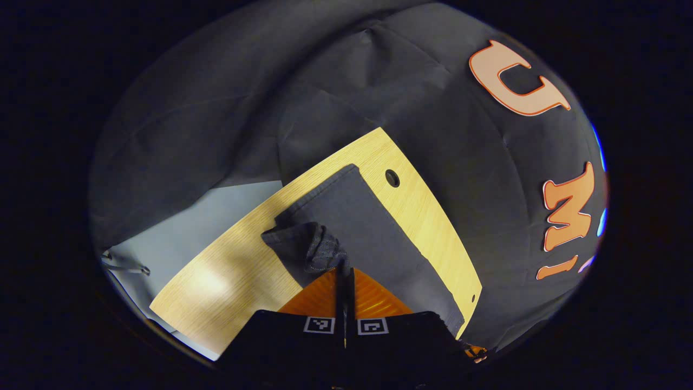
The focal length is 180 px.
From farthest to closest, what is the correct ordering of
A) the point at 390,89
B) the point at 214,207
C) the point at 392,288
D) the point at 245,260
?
the point at 214,207 > the point at 390,89 > the point at 392,288 > the point at 245,260

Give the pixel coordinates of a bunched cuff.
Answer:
(319, 249)

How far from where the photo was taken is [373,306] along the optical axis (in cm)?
8.2

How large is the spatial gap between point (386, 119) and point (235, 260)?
0.61m

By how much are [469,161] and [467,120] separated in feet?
0.48

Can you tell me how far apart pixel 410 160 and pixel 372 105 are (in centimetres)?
26.1

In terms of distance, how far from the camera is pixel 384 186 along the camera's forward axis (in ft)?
1.37

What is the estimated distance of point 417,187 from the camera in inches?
20.31

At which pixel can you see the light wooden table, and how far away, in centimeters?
[233, 271], 17.4 centimeters

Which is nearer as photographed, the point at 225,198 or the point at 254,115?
the point at 254,115

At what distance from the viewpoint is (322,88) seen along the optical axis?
1.569 ft

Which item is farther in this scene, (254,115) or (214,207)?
(214,207)

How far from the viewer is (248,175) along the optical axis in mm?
805

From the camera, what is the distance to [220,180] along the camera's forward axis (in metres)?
0.73

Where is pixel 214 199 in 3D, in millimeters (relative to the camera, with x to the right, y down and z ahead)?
(-733, 5, 762)

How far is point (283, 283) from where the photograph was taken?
0.679 feet

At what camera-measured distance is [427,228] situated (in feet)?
1.53

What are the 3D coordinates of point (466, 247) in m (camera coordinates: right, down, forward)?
(0.520, 0.236, 0.585)

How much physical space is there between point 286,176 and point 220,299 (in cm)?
75.9
